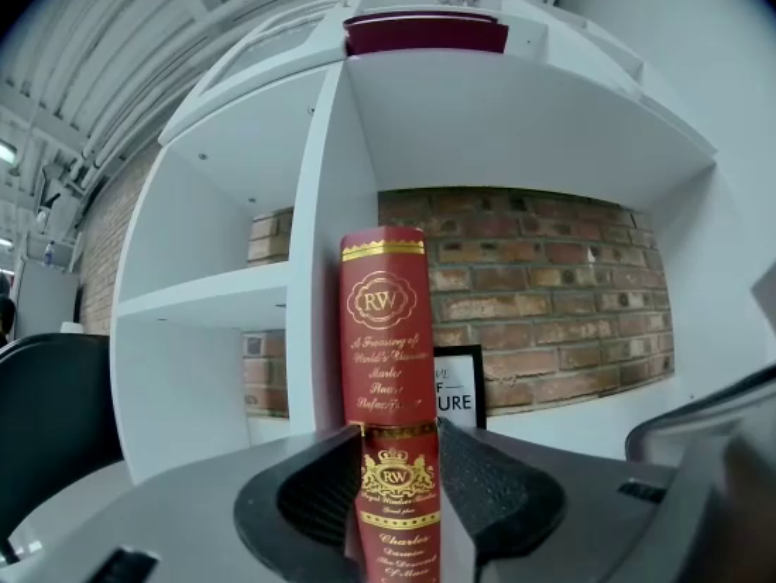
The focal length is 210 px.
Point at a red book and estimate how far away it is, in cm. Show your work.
Position in the image: (387, 316)
Opposite edges: (347, 421), (435, 416)
Size in pixels = √((435 - 347)² + (421 - 416)²) = 88 px
Physical size ≈ 4.6 cm
Distance = focal length × physical size / size in pixels = 210 × 4.6 / 88 = 11.0 cm
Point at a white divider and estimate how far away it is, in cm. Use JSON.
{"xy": [336, 185], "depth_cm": 14.6}
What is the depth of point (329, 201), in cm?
13.1
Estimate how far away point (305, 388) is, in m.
0.100
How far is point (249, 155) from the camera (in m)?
0.233
